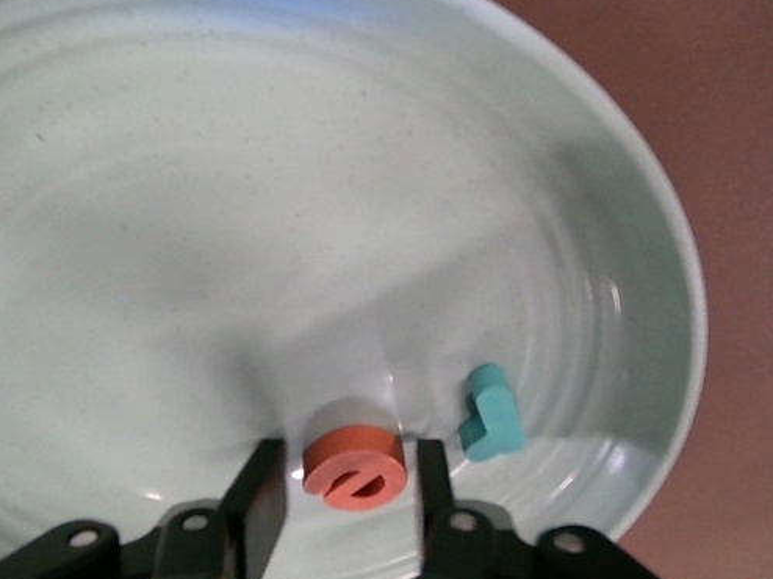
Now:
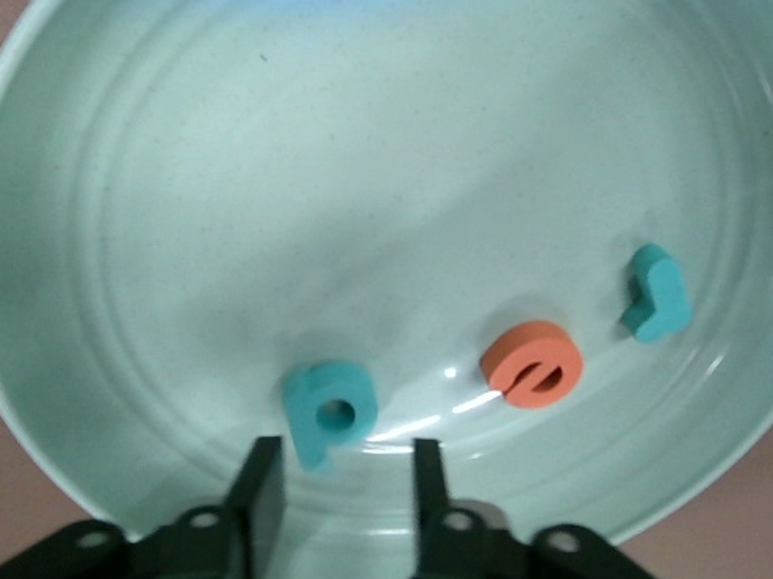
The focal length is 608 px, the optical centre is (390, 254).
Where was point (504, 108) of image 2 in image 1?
[323, 217]
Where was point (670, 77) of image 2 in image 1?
[509, 206]
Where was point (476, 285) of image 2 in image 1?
[297, 385]
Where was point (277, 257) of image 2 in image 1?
[72, 337]
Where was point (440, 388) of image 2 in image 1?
hidden
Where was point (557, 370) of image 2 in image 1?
[379, 478]
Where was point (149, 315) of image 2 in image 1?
out of view
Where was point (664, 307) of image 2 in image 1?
[495, 432]
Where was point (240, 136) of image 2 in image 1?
[20, 215]
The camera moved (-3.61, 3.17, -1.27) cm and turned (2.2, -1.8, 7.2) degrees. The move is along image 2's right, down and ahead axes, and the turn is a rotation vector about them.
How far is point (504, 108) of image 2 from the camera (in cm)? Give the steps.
Match in image 1: (323, 217)
Lens distortion: small
Corrected for the turn = (323, 217) rotated by (-2.2, 1.8, -7.2) degrees = (340, 248)
Parallax in x = 340 − 504 = -164 px
Pixels from centre = 340 − 390 = -50 px
Depth = (focal length × move right − pixels from centre × move ahead) / parallax = (608 × (-3.61) − (-50) × (-1.27)) / (-164) = (-2194.88 − 63.5) / (-164) = -2258.38 / (-164) = 13.8 cm
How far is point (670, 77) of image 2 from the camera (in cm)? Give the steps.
Match in image 1: (509, 206)
Lens distortion: small
Corrected for the turn = (509, 206) rotated by (-2.2, 1.8, -7.2) degrees = (523, 213)
Parallax in x = 523 − 670 = -147 px
Pixels from centre = 523 − 390 = 133 px
Depth = (focal length × move right − pixels from centre × move ahead) / parallax = (608 × (-3.61) − 133 × (-1.27)) / (-147) = (-2194.88 − (-168.91)) / (-147) = -2025.97 / (-147) = 13.8 cm
